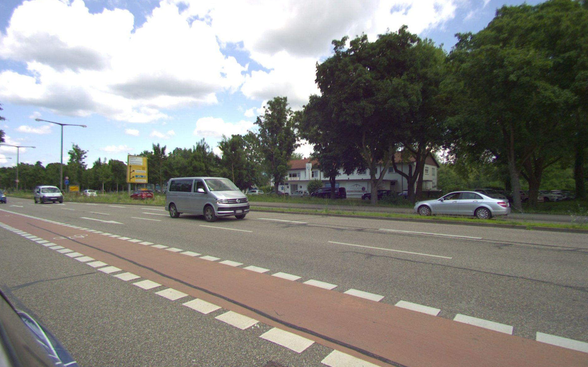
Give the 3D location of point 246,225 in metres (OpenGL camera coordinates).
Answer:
(-1.84, -1.59, -11.98)

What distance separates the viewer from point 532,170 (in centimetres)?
2544

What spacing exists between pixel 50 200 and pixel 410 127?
35451 mm

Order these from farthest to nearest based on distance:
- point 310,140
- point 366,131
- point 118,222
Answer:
point 310,140, point 366,131, point 118,222

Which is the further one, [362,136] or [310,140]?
[310,140]

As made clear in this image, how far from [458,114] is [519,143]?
5.19 meters

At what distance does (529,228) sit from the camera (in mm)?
10353

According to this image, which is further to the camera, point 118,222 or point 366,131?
point 366,131

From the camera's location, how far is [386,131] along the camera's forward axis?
24.2 metres

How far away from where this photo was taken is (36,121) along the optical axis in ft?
128

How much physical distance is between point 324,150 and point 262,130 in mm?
13358

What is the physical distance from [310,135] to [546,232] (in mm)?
25195

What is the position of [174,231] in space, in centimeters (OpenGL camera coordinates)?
(-406, -158, -1049)

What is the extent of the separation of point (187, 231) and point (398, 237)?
263 inches

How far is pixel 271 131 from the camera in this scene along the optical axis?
45179mm

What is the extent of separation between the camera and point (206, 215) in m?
13.7

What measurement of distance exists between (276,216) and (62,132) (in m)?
40.4

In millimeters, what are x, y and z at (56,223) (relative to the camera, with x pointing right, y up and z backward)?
(-10280, -1702, -13253)

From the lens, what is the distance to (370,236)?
9.19 metres

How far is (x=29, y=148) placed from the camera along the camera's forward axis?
64050 mm

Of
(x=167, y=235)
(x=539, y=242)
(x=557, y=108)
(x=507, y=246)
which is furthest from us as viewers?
(x=557, y=108)

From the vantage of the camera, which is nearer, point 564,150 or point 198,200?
point 198,200

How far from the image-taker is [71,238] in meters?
9.20
